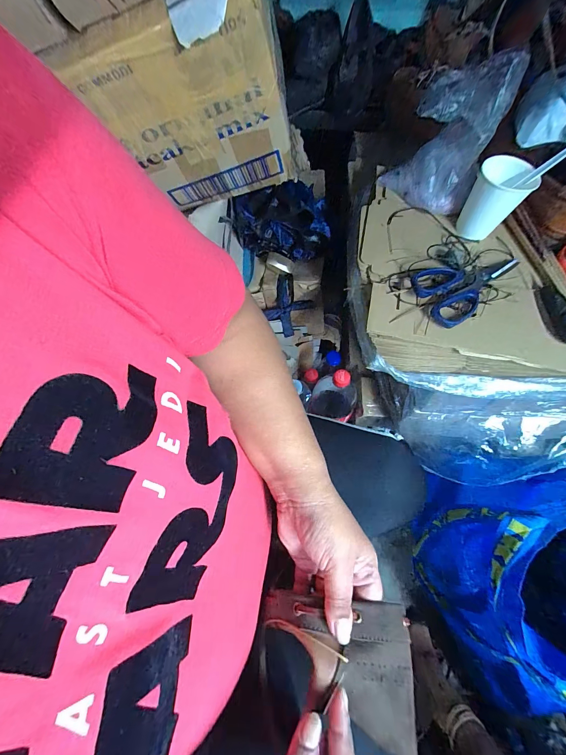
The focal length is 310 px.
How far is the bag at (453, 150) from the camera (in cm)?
43.6
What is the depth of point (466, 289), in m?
0.422
